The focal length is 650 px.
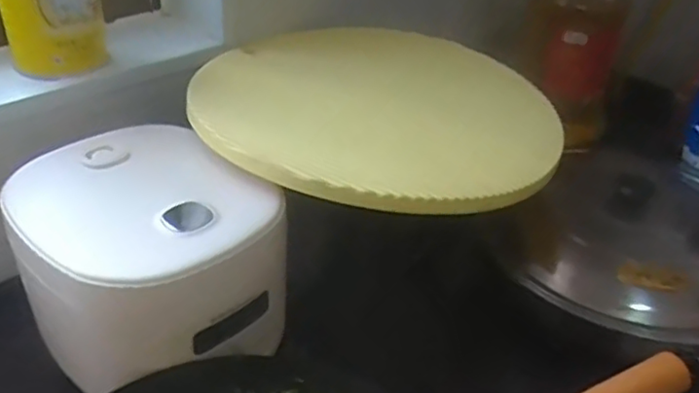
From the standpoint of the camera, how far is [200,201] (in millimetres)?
570

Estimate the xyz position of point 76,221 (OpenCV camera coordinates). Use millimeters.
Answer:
(-231, 21, 549)

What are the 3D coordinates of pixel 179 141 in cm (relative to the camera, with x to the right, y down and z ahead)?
(-16.9, -5.5, 64.7)

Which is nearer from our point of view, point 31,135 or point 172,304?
point 172,304

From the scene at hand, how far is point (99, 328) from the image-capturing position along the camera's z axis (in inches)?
20.44

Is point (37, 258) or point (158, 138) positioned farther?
point (158, 138)

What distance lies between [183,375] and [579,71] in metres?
0.805

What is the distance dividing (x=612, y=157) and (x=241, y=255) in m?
0.542

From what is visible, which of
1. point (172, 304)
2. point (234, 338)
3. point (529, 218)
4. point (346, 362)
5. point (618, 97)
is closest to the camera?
point (172, 304)

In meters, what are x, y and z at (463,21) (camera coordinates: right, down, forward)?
(0.226, -0.346, 1.286)

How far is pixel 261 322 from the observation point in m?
0.584

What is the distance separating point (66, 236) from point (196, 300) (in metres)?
0.122

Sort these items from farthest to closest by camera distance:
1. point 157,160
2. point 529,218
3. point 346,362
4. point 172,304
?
point 346,362, point 529,218, point 157,160, point 172,304

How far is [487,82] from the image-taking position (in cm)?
73.8

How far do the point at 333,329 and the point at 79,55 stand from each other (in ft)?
1.404

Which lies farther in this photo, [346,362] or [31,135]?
[346,362]

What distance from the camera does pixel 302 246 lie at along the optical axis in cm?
78.8

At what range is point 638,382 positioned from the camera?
518mm

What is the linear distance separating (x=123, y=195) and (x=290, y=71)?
0.276 metres

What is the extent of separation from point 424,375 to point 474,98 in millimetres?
334

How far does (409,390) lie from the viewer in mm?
798

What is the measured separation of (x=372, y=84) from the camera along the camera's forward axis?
75.7cm

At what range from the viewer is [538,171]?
0.634 metres
